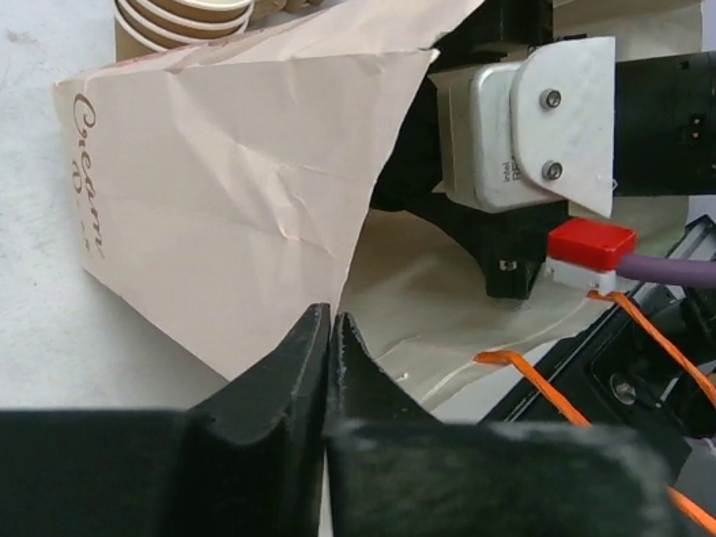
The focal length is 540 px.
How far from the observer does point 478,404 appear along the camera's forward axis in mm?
427

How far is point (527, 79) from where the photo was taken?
0.470 ft

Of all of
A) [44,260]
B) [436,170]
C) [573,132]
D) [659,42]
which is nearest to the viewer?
[573,132]

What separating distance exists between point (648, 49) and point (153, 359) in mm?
310

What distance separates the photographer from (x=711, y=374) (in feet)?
1.76

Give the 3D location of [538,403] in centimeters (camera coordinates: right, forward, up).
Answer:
(15.2, 45.5, -11.4)

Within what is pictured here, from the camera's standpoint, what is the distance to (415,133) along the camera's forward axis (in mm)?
296

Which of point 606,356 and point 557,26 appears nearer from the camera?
point 557,26

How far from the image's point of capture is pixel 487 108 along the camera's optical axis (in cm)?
14.7

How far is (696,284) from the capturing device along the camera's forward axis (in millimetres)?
143

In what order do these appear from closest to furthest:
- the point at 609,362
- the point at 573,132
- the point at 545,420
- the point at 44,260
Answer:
the point at 573,132, the point at 44,260, the point at 545,420, the point at 609,362

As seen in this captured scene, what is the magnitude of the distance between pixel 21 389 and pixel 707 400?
60.4 centimetres

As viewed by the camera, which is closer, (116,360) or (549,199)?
(549,199)

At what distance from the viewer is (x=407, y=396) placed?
86mm

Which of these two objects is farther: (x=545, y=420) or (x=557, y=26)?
(x=545, y=420)

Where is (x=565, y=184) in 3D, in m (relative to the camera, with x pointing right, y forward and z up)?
(0.060, 0.154, 0.024)

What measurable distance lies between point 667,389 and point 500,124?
0.50m

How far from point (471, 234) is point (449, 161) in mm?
99

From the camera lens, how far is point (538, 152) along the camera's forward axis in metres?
0.15

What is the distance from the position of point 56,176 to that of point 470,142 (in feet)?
1.04

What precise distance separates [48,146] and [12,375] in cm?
16.6

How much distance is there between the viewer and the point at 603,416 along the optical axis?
18.88 inches

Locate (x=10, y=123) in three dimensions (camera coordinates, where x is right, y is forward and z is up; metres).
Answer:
(-0.243, 0.364, 0.102)
